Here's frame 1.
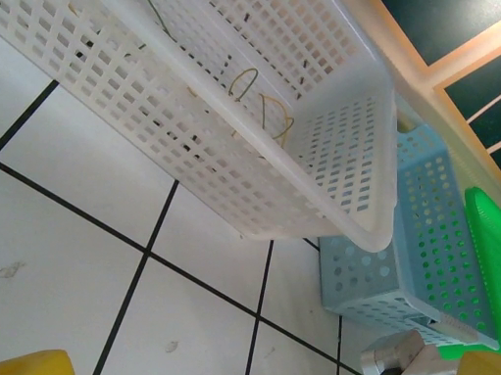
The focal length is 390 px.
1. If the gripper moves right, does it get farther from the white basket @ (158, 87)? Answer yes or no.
Yes.
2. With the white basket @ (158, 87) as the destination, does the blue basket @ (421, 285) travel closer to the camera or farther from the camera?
Closer.
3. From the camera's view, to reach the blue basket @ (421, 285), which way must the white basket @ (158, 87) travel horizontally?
Right.
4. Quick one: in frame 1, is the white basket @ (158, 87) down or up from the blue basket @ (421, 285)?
Up.
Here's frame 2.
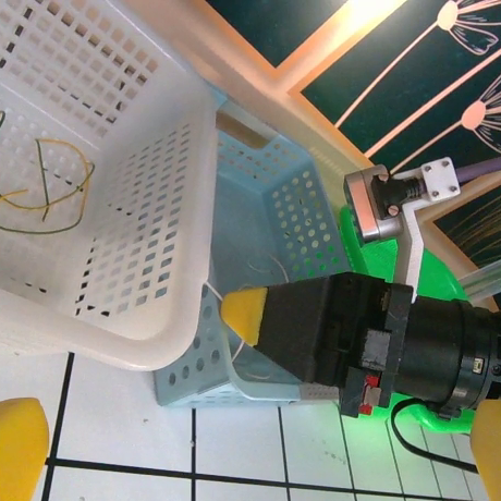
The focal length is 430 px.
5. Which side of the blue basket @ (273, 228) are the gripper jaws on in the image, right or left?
Left.
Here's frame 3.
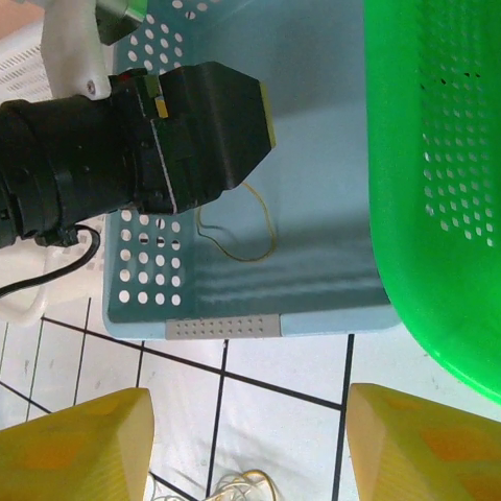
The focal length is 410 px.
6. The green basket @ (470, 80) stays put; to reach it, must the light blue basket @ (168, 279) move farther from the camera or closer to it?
Closer.
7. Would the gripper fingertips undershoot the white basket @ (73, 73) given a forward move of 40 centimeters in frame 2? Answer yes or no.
No.
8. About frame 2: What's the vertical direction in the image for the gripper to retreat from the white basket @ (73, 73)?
Down.
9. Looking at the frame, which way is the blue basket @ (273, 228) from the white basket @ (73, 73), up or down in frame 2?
Down.
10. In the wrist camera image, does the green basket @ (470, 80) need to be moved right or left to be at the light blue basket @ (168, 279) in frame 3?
Left.
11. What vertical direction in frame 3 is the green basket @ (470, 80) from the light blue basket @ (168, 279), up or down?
Up.
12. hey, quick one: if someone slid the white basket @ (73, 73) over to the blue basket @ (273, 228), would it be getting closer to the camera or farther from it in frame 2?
Farther.
